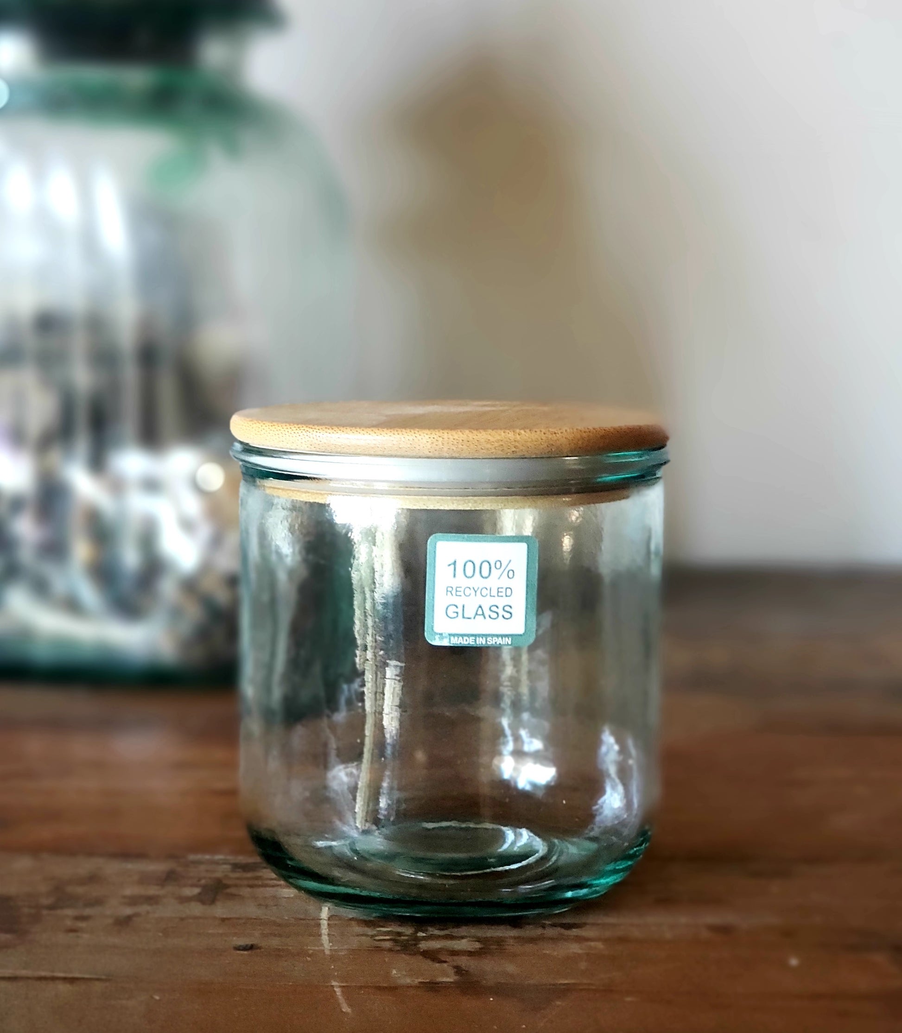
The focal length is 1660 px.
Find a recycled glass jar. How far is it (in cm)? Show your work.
Pixel: (450, 650)
Opposite edges: (447, 402), (454, 914)
Span in pixels = √((454 - 447)² + (914 - 402)²) = 512 px
Actual span ≈ 12.4 cm
Distance from the camera = focal length × actual span / span in pixels = 1660 × 12.4 / 512 = 40.2 cm
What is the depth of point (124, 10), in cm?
53.9
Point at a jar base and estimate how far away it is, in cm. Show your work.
Pixel: (456, 871)
Opposite edges: (260, 855), (626, 871)
Span in pixels = √((626 - 260)² + (871 - 855)²) = 366 px
Actual span ≈ 8.6 cm
Distance from the camera = focal length × actual span / span in pixels = 1660 × 8.6 / 366 = 39.0 cm
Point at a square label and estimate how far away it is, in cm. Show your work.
Pixel: (480, 590)
Opposite edges: (441, 645), (517, 535)
Span in pixels = √((517 - 441)² + (645 - 535)²) = 134 px
Actual span ≈ 3.0 cm
Distance from the camera = focal length × actual span / span in pixels = 1660 × 3.0 / 134 = 37.2 cm
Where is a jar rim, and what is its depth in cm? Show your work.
Pixel: (458, 469)
Opposite edges: (241, 466), (659, 472)
Span in pixels = √((659 - 241)² + (472 - 466)²) = 418 px
Actual span ≈ 9.4 cm
Distance from the camera = focal length × actual span / span in pixels = 1660 × 9.4 / 418 = 37.3 cm
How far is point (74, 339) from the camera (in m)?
0.56
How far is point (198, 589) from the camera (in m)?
0.55
